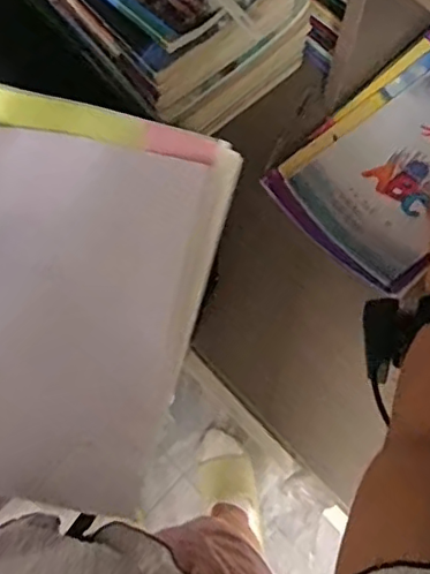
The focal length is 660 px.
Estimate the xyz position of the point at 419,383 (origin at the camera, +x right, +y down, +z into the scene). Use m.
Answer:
(0.147, 0.067, 0.486)

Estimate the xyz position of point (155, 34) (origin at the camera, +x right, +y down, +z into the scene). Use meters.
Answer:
(-0.056, -0.237, 0.599)

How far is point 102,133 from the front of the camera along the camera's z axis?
1.564 ft

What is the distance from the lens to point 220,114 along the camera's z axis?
0.732m

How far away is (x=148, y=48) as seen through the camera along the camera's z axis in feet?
1.975

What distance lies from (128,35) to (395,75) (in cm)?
33.9

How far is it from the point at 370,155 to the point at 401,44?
16.4 centimetres

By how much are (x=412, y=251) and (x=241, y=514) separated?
2.621ft

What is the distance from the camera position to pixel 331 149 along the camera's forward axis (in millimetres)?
749

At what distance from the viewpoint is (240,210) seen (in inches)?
30.02

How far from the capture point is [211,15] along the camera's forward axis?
23.80 inches

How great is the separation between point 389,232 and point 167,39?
1.046 feet

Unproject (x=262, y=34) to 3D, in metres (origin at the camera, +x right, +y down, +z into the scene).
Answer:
(0.049, -0.264, 0.662)

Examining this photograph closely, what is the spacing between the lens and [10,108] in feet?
1.479

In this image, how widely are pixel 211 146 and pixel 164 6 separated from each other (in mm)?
193

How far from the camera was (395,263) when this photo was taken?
0.718 meters

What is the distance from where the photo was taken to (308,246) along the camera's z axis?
0.753 meters

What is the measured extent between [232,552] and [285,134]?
1.481ft
